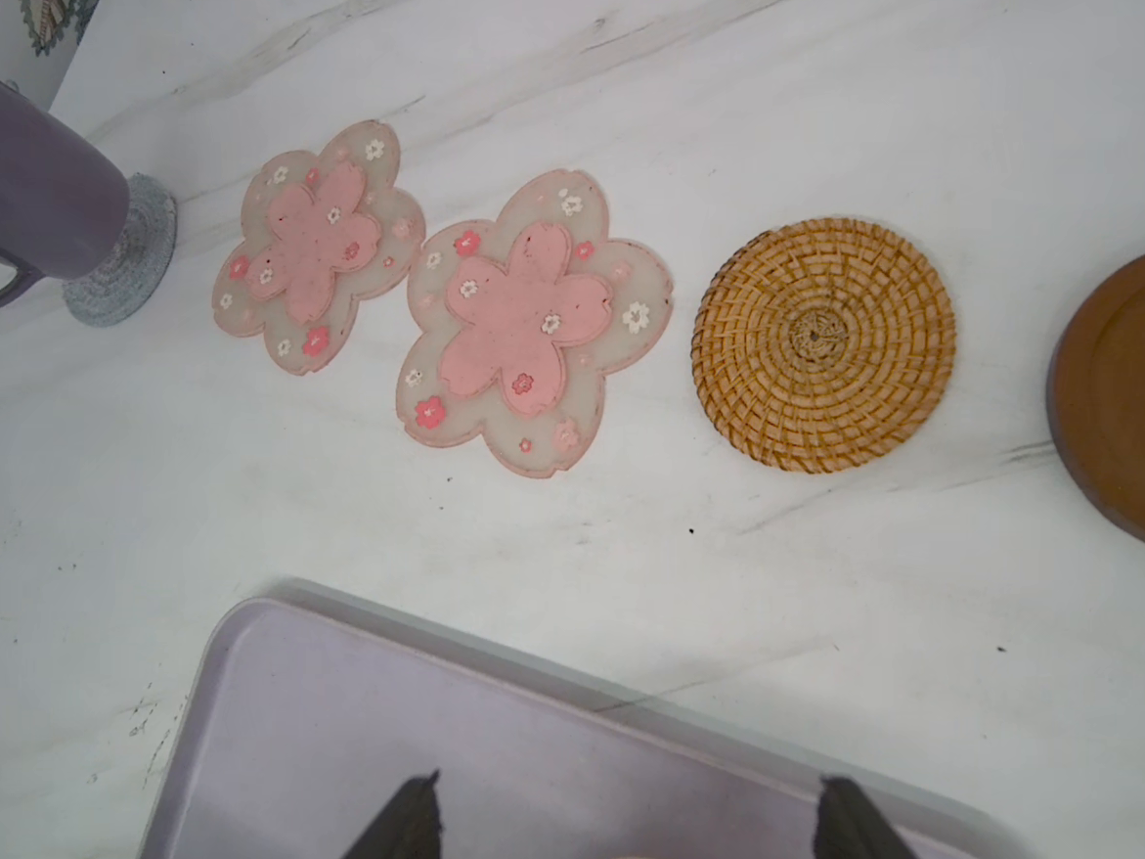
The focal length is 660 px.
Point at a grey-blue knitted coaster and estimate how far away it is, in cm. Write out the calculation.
Location: (131, 257)
Opposite edges: (87, 325), (168, 191)
Span in pixels = sqrt((168 - 87)**2 + (325 - 191)**2) = 157 px
Real span ~ 10.3 cm
Depth = focal length * real span / span in pixels = 660 * 10.3 / 157 = 43.3 cm
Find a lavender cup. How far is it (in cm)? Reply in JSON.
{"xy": [4, 177], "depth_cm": 35.5}
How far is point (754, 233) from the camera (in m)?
0.306
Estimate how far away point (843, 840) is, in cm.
8.5
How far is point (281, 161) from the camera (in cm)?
43.3
